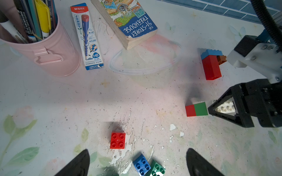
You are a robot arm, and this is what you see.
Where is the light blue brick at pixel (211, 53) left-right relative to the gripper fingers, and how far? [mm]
right 261 mm

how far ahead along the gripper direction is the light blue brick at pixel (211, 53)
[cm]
31.3 cm

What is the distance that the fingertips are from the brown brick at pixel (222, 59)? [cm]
43.6 cm

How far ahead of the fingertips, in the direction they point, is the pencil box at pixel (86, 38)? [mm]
254 mm

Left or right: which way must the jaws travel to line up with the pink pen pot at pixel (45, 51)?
left

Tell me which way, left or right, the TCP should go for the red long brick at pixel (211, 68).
right

